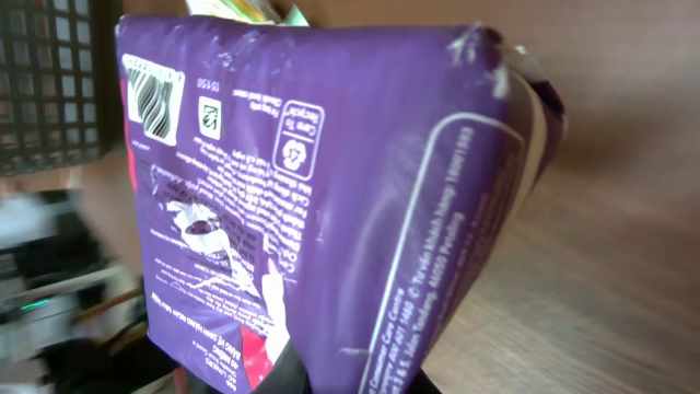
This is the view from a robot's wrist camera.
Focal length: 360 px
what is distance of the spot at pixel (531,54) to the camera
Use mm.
It's 195 mm away.

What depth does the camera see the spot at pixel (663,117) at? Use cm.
Its depth is about 16.4 cm.

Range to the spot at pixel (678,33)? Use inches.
Looks like 6.2 in.

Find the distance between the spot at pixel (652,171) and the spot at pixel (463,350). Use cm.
Around 15.4 cm, point to point.

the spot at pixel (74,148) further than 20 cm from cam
Yes.

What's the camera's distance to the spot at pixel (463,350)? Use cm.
That's 24.2 cm.

